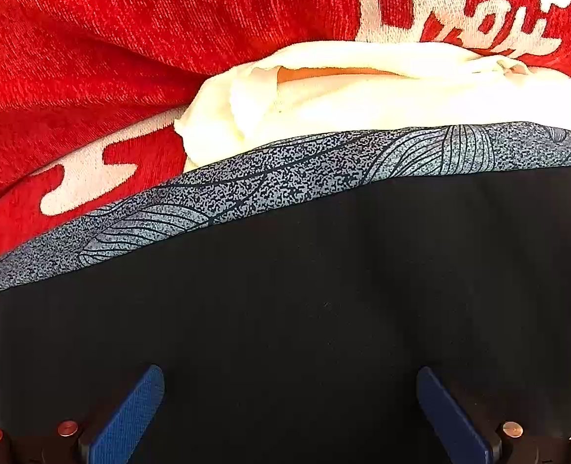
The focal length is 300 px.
how far away is pixel x=462, y=454 from the camera in this shot
Answer: Approximately 60 mm
What distance separates the red blanket located at x=87, y=62 from the camera? It may not be in the frame, in which case answer "missing".
Answer: Approximately 130 mm
How far is pixel x=480, y=444 from where the picture was taken?
Answer: Approximately 53 mm
